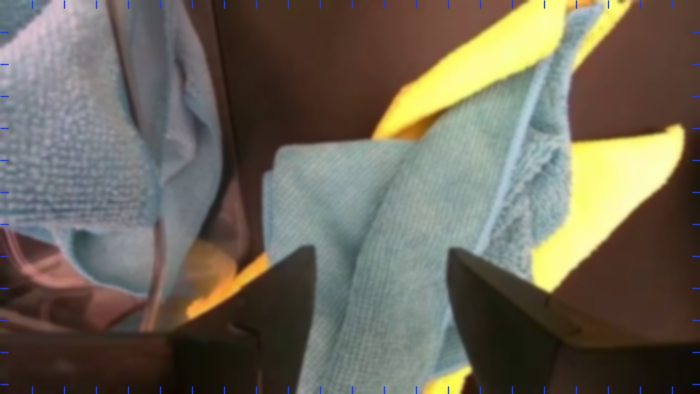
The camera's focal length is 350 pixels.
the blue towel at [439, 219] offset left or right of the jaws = 0.021 meters to the right.
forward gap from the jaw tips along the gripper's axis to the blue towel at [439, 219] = 0.023 meters.
